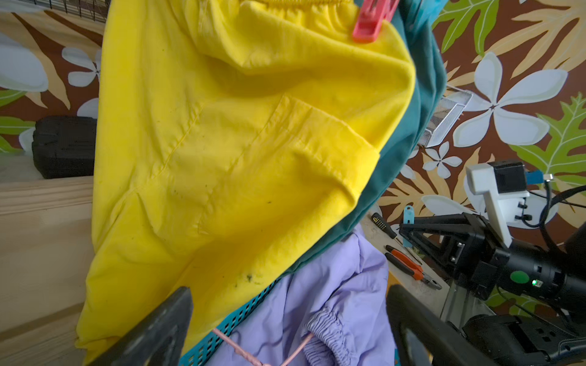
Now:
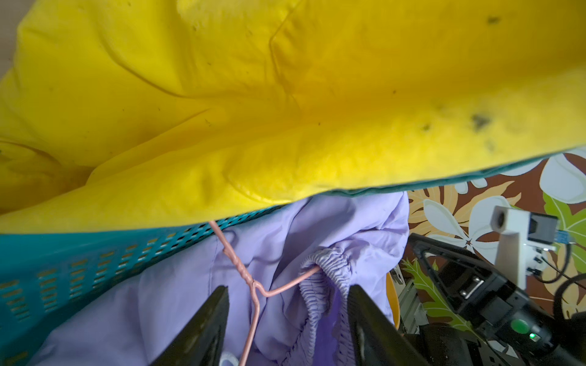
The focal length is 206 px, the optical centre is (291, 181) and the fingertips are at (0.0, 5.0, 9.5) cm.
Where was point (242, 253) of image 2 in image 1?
[249, 346]
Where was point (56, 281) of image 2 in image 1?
out of view
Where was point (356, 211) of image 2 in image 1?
[330, 269]
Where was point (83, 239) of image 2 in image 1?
out of view
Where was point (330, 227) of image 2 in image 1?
[315, 292]
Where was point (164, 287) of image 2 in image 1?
out of view
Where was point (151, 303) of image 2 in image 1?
out of view
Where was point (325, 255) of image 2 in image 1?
[314, 320]
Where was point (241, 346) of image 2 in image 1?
out of view
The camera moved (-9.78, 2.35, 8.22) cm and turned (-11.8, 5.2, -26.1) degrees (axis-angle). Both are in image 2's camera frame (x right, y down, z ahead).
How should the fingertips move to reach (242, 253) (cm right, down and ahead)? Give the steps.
Same point in image 1: (249, 346)
Lens distortion: small
With the camera's turn undone = (249, 346) rotated by (11.8, -5.2, 26.1) degrees = (181, 256)
Disparity in x = 181 − 242 = -61 px
Pixels from centre = 181 − 291 = -110 px
Depth = (focal length × move right − pixels from centre × move ahead) ÷ disparity = (206 × (-9.78) − (-110) × 8.22) ÷ (-61) = (-2014.68 − (-904.2)) ÷ (-61) = -1110.48 ÷ (-61) = 18.2 cm
Right of the camera ≈ -4.4 cm
Down from the camera ≈ 6.0 cm
Offset = (right, down, depth) − fingertips = (-4.4, 6.0, 18.2) − (0.0, 5.0, 9.5) = (-4.4, 1.0, 8.7) cm
Between the fingers? no
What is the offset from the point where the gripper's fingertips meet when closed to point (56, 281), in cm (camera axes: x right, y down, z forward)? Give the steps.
Same point in image 1: out of view, so can't triangulate
Depth ≈ 10.4 cm
Right of the camera ≈ -12.0 cm
Down from the camera ≈ 4.8 cm
Offset = (right, down, depth) − fingertips = (-12.0, 4.8, 10.4) − (0.0, 5.0, 9.5) = (-12.0, -0.2, 0.9) cm
Between the fingers? no
